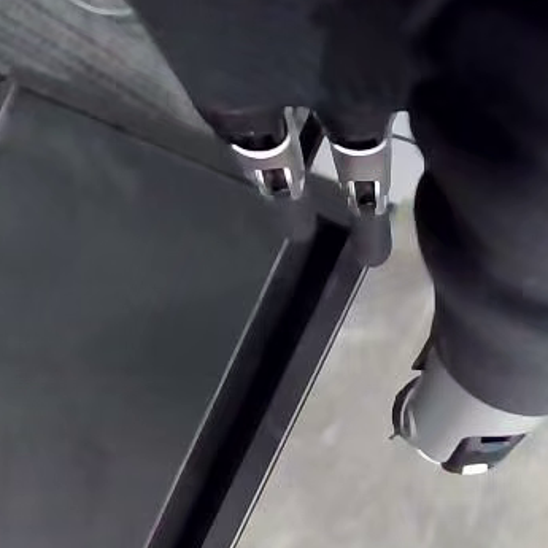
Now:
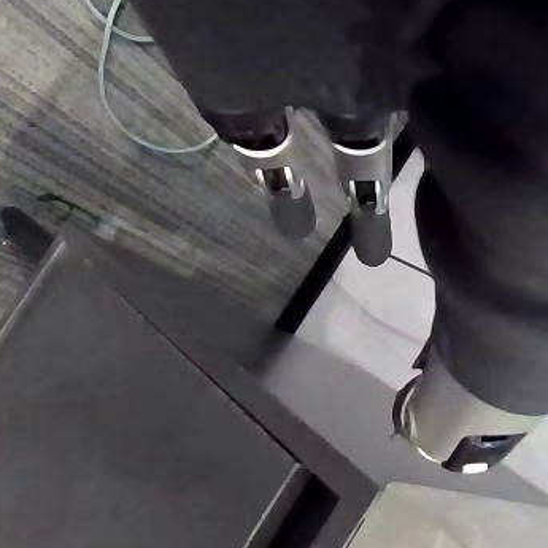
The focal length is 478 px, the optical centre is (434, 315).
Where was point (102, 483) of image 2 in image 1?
[100, 285]
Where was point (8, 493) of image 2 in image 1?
[6, 329]
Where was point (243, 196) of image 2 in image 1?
hidden
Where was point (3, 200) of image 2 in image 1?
out of view
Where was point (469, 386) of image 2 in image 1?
on the gripper
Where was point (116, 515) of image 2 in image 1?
[121, 308]
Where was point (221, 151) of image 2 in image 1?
hidden
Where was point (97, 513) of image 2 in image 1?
[101, 314]
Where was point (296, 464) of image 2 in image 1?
hidden
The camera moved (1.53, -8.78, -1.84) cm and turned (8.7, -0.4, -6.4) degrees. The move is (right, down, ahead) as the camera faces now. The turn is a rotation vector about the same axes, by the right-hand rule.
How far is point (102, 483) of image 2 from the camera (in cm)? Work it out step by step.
Same point in image 1: (100, 285)
Lens distortion: small
With the camera's turn undone = (100, 285) rotated by (-8.7, 0.4, 6.4) degrees = (108, 321)
Shift in y = 321 - 483 = -162 px
Pixels from centre = 321 - 315 = 6 px
Depth = (focal length * move down - pixels from centre * move ahead) / shift = (478 * (-8.78) - 6 * (-1.84)) / (-162) = (-4196.84 - (-11.04)) / (-162) = -4185.8 / (-162) = 25.8 cm
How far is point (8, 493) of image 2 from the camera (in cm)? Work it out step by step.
Same point in image 1: (6, 329)
Lens distortion: small
With the camera's turn undone = (6, 329) rotated by (-8.7, 0.4, 6.4) degrees = (5, 354)
Shift in y = 354 - 493 = -139 px
Pixels from centre = 354 - 315 = 39 px
Depth = (focal length * move down - pixels from centre * move ahead) / shift = (478 * (-8.78) - 39 * (-1.84)) / (-139) = (-4196.84 - (-71.76)) / (-139) = -4125.08 / (-139) = 29.7 cm
